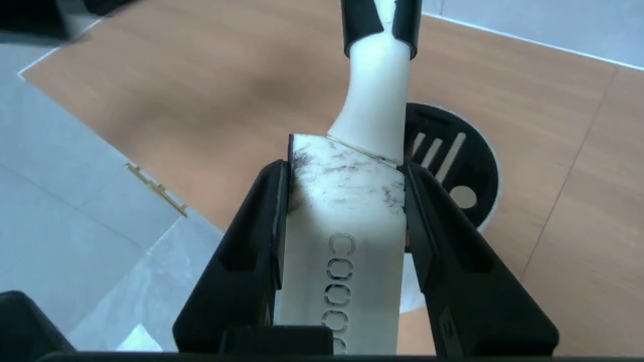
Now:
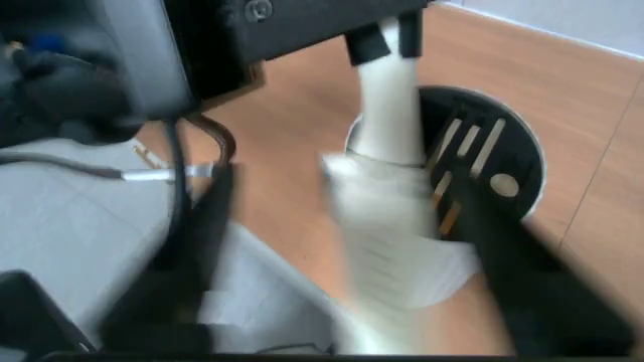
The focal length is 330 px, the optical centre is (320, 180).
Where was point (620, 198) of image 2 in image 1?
[592, 199]
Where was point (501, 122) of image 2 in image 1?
[462, 135]
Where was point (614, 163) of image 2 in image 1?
[586, 165]
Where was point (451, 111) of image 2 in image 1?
[415, 126]
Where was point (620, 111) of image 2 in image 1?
[591, 113]
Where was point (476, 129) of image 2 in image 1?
[439, 142]
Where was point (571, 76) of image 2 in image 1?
[545, 81]
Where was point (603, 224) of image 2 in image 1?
[576, 225]
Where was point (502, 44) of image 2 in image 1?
[479, 51]
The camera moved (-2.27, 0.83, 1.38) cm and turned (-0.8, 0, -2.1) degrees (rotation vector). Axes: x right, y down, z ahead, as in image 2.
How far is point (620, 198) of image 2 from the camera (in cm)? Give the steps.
In image 1: (592, 199)
Lens distortion: small
Corrected for the turn = (592, 199) rotated by (0.8, 0, 2.1) degrees = (591, 204)
Shift in x = 591 − 620 = -29 px
Pixels from centre = 591 − 320 = 271 px
Depth = (focal length × move right − pixels from centre × move ahead) ÷ shift = (330 × (-2.27) − 271 × 1.38) ÷ (-29) = (-749.1 − 373.98) ÷ (-29) = -1123.08 ÷ (-29) = 38.7 cm
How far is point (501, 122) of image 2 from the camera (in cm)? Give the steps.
In image 1: (462, 135)
Lens distortion: small
Corrected for the turn = (462, 135) rotated by (0.8, 0, 2.1) degrees = (464, 136)
Shift in x = 464 − 501 = -37 px
Pixels from centre = 464 − 320 = 144 px
Depth = (focal length × move right − pixels from centre × move ahead) ÷ shift = (330 × (-2.27) − 144 × 1.38) ÷ (-37) = (-749.1 − 198.72) ÷ (-37) = -947.82 ÷ (-37) = 25.6 cm
